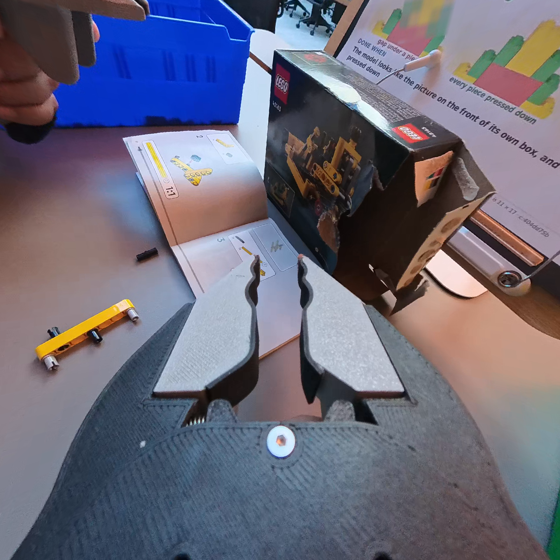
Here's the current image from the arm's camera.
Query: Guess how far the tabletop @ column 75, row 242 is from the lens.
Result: 19.1 cm
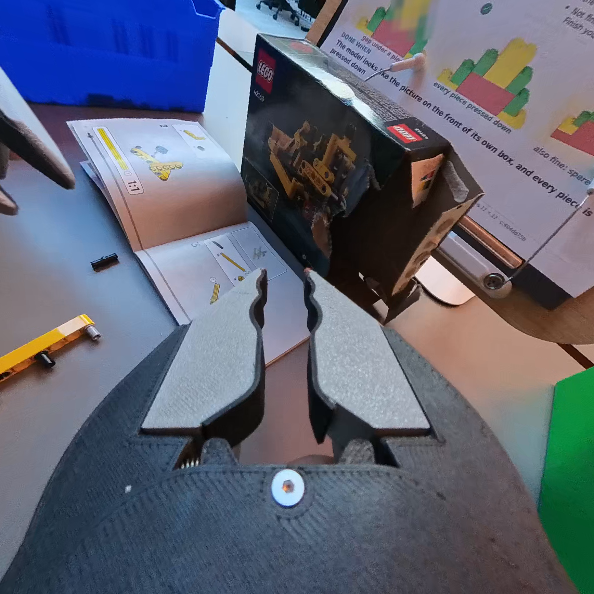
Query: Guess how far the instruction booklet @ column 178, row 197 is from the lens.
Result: 20.3 cm
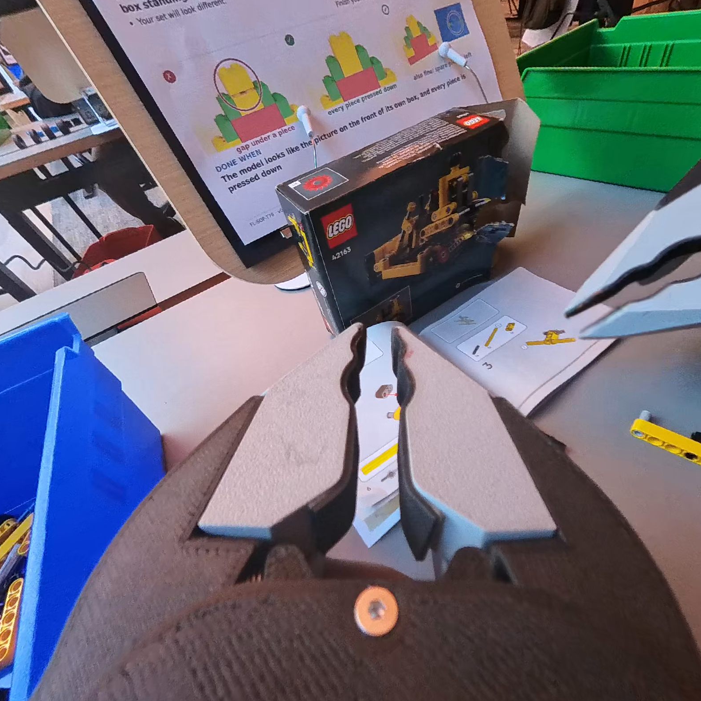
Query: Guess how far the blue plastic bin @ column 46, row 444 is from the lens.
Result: 14.5 cm
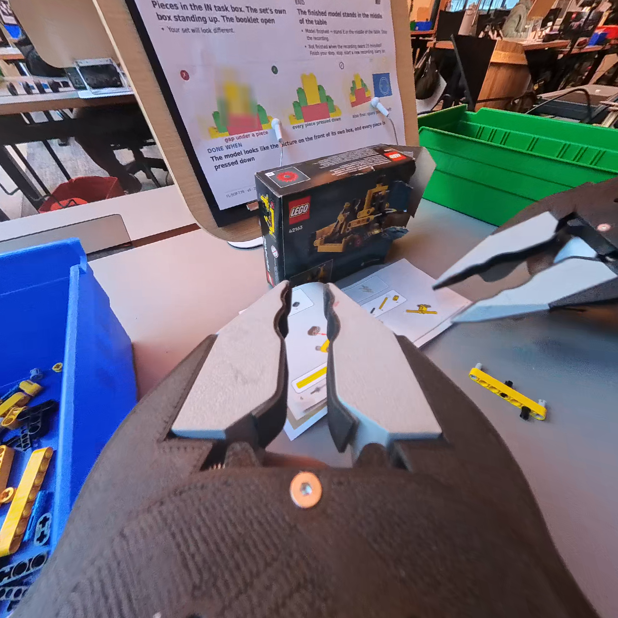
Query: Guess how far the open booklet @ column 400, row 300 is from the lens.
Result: 28.2 cm
